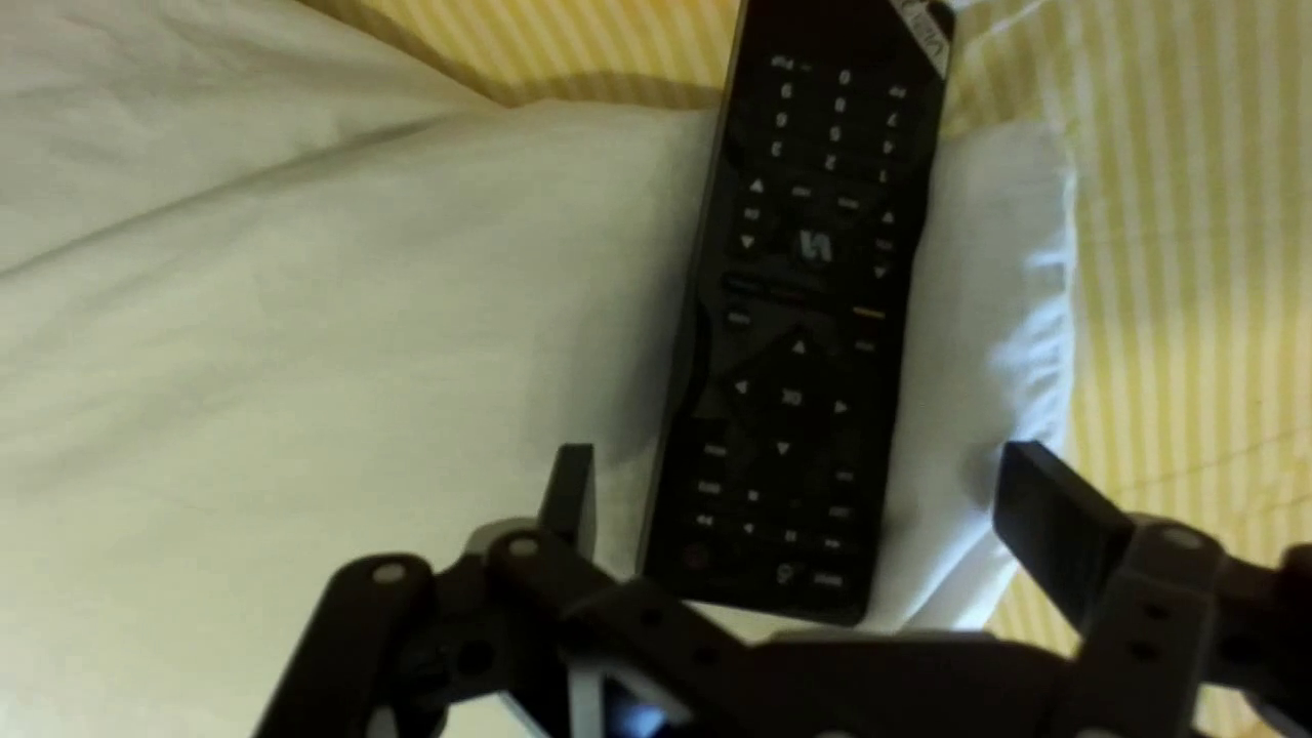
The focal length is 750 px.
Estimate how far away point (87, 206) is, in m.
0.171
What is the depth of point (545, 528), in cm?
12.1
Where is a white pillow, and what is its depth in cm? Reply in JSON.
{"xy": [410, 337], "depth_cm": 16.5}
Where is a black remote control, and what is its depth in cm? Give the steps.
Pixel: (793, 329)
Edges: (686, 280), (906, 316)
Apparent size = √((906 − 686)² + (316 − 280)²) = 223 px
True size ≈ 5.2 cm
Distance = focal length × true size / apparent size = 750 × 5.2 / 223 = 17.5 cm
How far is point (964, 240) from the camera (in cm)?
16.7
